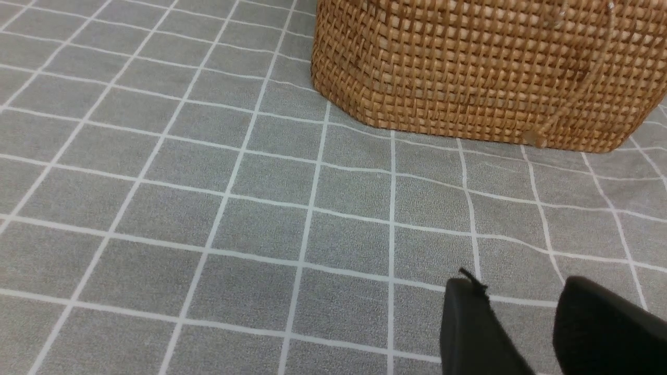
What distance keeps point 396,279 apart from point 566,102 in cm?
17.9

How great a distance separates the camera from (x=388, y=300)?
0.791ft

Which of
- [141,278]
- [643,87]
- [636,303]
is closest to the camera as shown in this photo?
[141,278]

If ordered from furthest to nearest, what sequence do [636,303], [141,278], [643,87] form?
[643,87]
[636,303]
[141,278]

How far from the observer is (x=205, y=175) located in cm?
27.7

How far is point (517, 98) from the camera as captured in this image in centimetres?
31.9

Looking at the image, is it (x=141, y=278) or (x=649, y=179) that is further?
(x=649, y=179)

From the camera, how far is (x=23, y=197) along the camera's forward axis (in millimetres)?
244

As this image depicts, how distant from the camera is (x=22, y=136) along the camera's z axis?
0.27 m

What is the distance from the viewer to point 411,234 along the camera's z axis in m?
0.27

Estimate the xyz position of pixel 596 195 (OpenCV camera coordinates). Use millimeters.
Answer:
(180, 2, 327)

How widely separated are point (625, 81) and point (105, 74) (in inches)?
13.73

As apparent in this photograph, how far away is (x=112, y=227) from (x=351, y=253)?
0.12 metres

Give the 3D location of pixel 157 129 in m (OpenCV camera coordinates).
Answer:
(-0.112, -0.040, 0.297)

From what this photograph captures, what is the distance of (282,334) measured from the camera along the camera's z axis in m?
0.22

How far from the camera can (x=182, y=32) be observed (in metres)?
0.38

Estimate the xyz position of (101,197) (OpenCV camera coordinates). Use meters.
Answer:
(-0.125, 0.002, 0.253)

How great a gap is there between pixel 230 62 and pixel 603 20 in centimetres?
25.3

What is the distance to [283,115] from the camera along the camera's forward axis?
0.33 meters

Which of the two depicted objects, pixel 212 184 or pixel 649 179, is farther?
pixel 649 179

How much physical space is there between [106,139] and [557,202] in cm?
29.0

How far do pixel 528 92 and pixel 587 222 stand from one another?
3.67 inches
